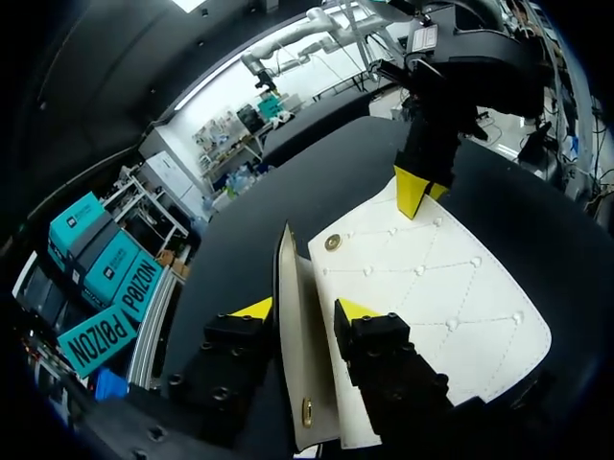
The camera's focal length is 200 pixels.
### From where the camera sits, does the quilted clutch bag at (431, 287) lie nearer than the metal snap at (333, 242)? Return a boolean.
True

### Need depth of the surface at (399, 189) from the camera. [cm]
15.4

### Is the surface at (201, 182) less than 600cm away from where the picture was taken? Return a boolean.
True

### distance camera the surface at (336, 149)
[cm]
49.2

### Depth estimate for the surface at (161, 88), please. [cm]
300.8

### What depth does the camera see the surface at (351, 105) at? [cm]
92.2

